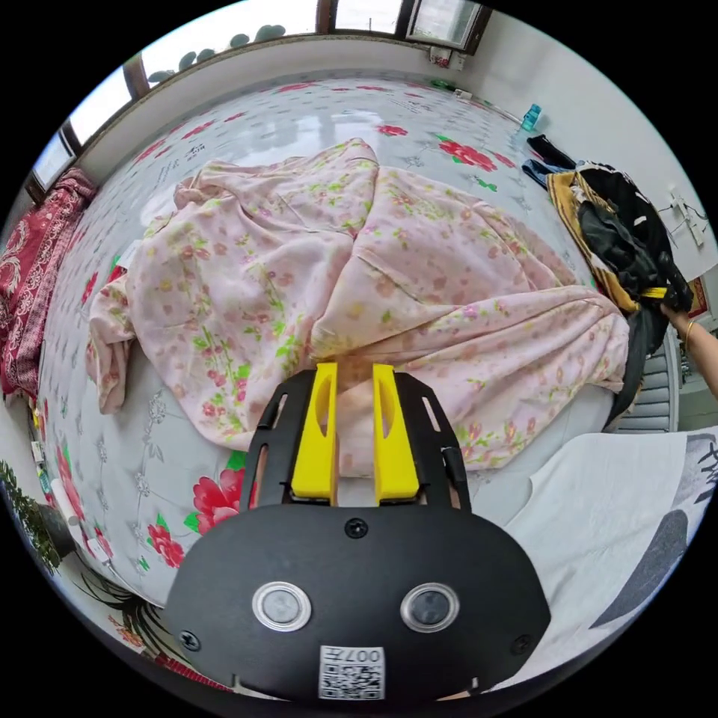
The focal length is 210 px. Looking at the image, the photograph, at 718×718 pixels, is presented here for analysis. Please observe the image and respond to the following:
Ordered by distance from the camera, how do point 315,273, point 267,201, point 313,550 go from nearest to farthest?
point 313,550 → point 315,273 → point 267,201

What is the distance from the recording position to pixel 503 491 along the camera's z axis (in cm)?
15.1

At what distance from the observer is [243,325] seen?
17.8cm

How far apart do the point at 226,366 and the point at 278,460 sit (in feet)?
0.513

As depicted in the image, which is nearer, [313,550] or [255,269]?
[313,550]

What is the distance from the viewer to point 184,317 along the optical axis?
0.170 m

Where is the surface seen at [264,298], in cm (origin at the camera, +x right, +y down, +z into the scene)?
(-8.9, -6.0, 17.6)

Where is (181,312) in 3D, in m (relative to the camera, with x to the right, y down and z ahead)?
(-0.188, -0.054, 0.167)

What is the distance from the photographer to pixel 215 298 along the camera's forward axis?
0.561ft

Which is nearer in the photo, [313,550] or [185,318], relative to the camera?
[313,550]

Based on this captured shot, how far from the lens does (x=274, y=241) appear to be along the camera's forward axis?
19.3 centimetres

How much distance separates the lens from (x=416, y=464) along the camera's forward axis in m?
0.069

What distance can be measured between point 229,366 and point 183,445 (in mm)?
112

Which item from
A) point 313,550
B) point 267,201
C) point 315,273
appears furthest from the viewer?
point 267,201

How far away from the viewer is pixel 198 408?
17.5 centimetres

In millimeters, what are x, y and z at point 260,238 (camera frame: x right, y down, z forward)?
(-113, -139, 195)

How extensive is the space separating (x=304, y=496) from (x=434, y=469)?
46 mm

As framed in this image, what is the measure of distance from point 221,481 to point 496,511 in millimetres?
272

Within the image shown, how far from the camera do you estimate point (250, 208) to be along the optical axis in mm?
191

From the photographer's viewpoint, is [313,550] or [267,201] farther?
[267,201]

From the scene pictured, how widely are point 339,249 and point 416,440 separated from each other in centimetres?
16.0

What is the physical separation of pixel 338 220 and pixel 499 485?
29.8 centimetres

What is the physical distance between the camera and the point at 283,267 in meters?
0.177
